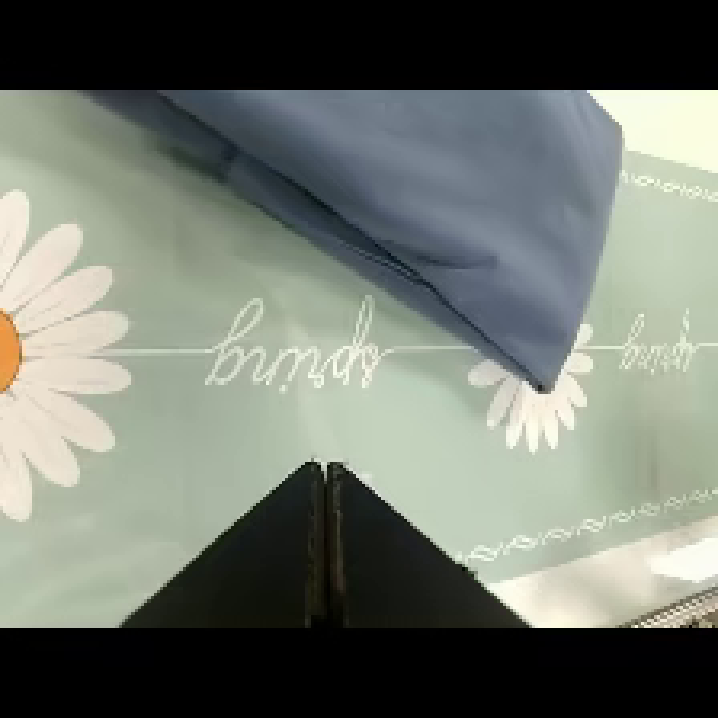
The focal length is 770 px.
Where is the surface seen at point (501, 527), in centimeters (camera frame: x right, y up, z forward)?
(9.4, -8.8, 43.5)

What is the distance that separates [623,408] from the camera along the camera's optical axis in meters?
0.510

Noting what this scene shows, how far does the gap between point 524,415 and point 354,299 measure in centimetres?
13.9

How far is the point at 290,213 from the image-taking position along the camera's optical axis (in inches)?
13.48

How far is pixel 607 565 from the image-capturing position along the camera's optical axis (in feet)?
1.638

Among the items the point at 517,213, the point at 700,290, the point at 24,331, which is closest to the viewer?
the point at 24,331

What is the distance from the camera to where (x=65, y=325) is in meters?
0.287

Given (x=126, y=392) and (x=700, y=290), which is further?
(x=700, y=290)

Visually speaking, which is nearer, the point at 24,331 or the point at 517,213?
the point at 24,331

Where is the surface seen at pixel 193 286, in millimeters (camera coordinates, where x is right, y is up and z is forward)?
(-58, 35, 320)

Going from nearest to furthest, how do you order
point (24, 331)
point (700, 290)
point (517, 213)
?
point (24, 331), point (517, 213), point (700, 290)

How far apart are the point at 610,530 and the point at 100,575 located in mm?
340

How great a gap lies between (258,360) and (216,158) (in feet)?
0.287

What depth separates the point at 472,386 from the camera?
0.422m

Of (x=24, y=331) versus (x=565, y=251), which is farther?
(x=565, y=251)

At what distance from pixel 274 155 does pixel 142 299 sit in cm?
8.2

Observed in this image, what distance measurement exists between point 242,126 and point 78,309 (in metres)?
0.099

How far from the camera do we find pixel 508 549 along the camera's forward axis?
439 millimetres

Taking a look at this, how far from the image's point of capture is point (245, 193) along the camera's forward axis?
1.092ft

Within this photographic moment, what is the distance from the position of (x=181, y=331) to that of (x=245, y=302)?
0.034 metres

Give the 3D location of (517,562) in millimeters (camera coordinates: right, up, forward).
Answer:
(105, -110, 444)

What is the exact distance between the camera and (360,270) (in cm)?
37.4

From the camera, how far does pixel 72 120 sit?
290mm
